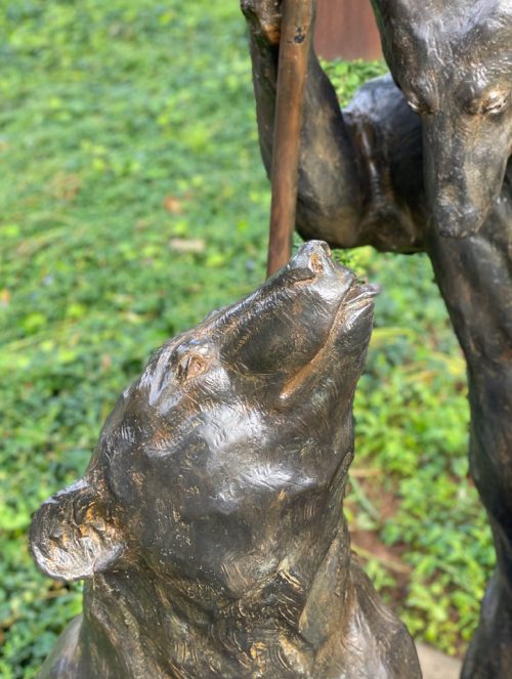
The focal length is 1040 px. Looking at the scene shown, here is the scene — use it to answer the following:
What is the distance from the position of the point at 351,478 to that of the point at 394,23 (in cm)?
220

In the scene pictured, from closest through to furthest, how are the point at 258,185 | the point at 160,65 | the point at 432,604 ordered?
the point at 432,604
the point at 258,185
the point at 160,65

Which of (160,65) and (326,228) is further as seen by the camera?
(160,65)

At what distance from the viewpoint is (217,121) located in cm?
526

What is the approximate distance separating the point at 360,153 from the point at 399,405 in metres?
2.05

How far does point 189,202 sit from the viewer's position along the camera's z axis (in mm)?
4656

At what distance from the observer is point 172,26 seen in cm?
638

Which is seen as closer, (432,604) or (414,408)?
(432,604)

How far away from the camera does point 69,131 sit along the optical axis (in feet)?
17.1

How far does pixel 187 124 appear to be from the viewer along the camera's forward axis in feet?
17.3

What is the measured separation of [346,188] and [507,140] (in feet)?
1.04

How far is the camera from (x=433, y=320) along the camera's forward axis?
3.84 metres

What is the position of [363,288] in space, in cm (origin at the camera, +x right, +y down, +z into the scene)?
(11, -5, 107)

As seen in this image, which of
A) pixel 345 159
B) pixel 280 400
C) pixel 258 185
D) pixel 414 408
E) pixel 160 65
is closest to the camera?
pixel 280 400

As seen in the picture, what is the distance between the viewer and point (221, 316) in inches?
43.4

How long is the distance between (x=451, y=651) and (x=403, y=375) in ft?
3.73

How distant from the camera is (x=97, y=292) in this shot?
4.02 metres

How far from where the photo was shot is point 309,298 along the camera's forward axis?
103 centimetres

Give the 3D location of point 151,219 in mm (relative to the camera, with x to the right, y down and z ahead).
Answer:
(-457, -521, 4512)

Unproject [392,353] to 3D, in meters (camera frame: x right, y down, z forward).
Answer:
(0.48, 0.05, 3.66)

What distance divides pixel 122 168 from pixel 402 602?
2784 mm

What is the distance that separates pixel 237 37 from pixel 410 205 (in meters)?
4.86

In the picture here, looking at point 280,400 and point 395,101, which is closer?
point 280,400
